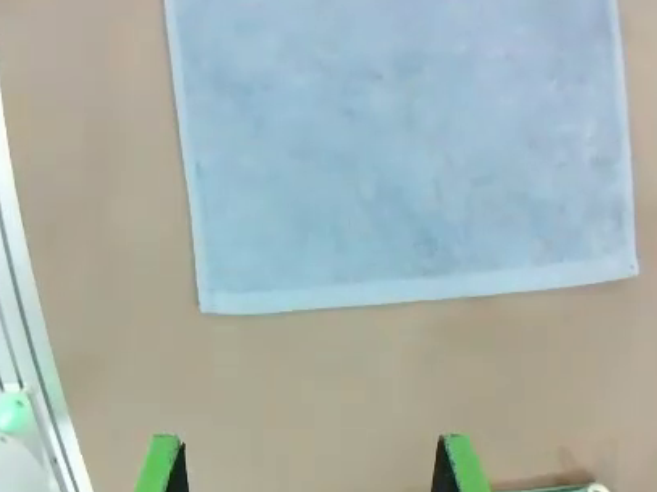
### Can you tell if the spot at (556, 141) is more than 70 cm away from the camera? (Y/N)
N

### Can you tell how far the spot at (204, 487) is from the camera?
47.6 cm from the camera.

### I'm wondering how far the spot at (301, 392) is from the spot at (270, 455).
Somewhere around 6.6 cm.

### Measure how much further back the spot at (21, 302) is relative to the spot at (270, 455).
Looks like 12.1 cm.

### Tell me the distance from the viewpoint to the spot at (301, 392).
Roughly 45.6 cm.

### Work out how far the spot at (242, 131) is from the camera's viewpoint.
The spot at (242, 131) sits about 41.5 cm away.

